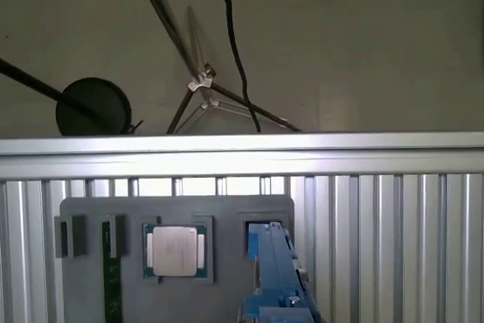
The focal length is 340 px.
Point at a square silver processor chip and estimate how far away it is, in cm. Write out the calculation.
Position in the image: (174, 242)
Endpoints: (174, 227), (174, 276)
Span in the image = 276 - 227 = 49 px
True span: about 4.1 cm
Depth = focal length * true span / span in the image = 340 * 4.1 / 49 = 28.4 cm
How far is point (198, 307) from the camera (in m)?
0.302
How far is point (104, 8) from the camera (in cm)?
108.2
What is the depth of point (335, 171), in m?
0.305
